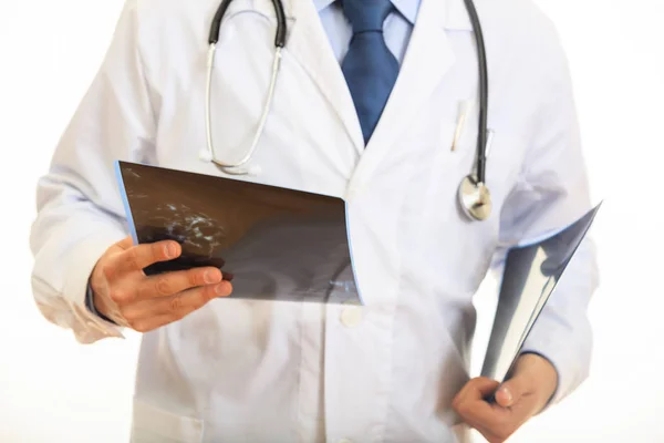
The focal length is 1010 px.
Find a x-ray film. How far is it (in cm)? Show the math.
Location: (245, 233)
Endpoints: (121, 191), (353, 272)
Span in pixels = √((353 - 121)² + (272 - 191)²) = 246 px
Real span ≈ 22.2 cm
Depth = focal length × real span / span in pixels = 1010 × 22.2 / 246 = 91.1 cm
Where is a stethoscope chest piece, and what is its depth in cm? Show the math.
Location: (475, 198)
Endpoints: (466, 176), (483, 219)
Span in pixels = √((483 - 466)² + (219 - 176)²) = 46 px
Real span ≈ 5.4 cm
Depth = focal length × real span / span in pixels = 1010 × 5.4 / 46 = 118.6 cm
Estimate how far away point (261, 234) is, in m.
0.921
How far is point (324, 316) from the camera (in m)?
1.143
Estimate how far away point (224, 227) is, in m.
0.903
